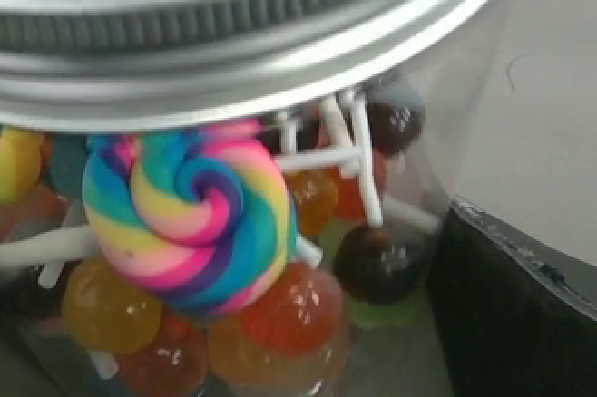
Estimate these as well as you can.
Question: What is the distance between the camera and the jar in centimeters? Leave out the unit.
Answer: 5.4

